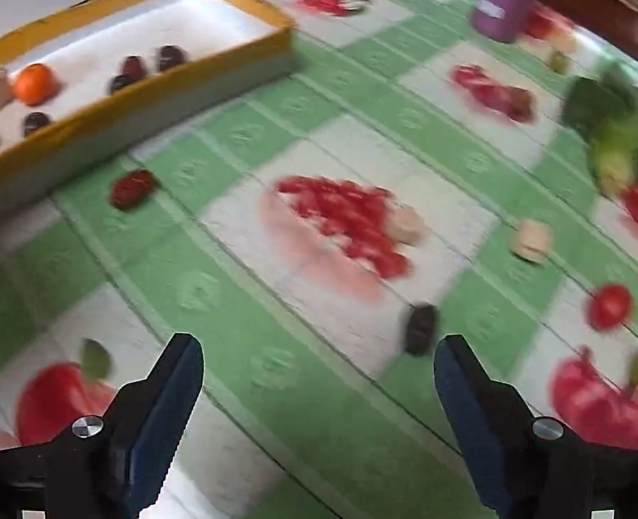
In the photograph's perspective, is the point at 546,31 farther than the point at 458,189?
Yes

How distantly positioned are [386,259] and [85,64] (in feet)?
0.985

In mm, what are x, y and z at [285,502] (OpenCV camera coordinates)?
(-15, 108, 171)

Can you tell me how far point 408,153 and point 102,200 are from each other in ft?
0.671

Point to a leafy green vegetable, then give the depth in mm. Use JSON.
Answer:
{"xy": [619, 138], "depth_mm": 282}

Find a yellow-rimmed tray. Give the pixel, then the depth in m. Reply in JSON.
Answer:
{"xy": [107, 153], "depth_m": 0.250}

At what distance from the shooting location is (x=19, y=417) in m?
0.169

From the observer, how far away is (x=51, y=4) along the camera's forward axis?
1.763 metres

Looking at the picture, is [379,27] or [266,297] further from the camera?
[379,27]

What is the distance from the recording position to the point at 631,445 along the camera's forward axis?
194 millimetres

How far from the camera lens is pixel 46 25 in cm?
29.5

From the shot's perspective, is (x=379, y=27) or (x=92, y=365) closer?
(x=92, y=365)

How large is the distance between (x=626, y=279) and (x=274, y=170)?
0.856ft

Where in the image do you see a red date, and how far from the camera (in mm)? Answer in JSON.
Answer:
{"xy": [132, 189], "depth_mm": 234}

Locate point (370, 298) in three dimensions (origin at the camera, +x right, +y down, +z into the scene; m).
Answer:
(0.027, 0.021, 0.230)

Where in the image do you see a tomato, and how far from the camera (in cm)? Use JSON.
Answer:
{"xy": [610, 306], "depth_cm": 21.9}

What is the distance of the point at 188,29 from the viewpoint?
0.346m

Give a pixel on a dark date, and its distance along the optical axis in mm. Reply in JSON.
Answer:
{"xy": [422, 327], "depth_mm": 208}

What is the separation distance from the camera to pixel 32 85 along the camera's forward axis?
0.265 m

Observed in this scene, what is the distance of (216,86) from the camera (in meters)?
0.275

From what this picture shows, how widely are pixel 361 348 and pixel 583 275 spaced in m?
0.165

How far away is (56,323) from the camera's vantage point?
0.647 ft
